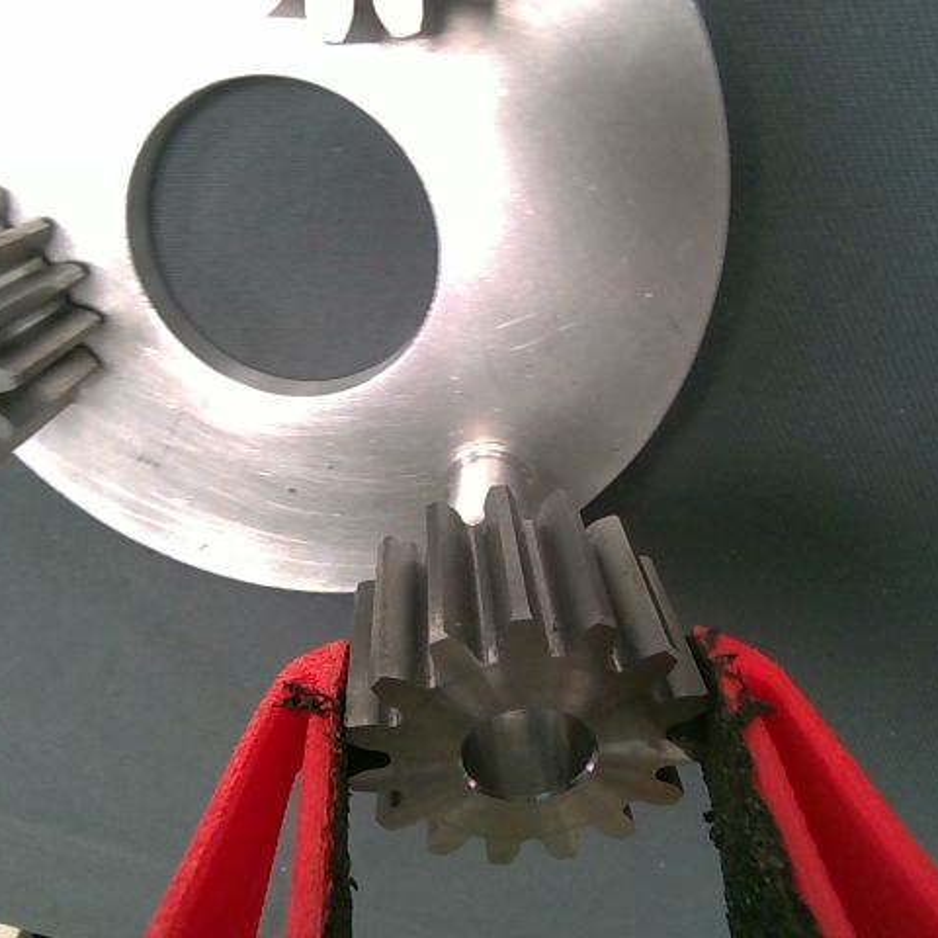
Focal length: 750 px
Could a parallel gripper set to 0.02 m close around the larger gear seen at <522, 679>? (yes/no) no
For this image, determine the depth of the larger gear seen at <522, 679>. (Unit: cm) 8.0
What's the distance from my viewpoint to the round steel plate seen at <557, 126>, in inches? 4.3
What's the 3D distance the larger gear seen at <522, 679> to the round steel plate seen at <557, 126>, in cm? 7.7
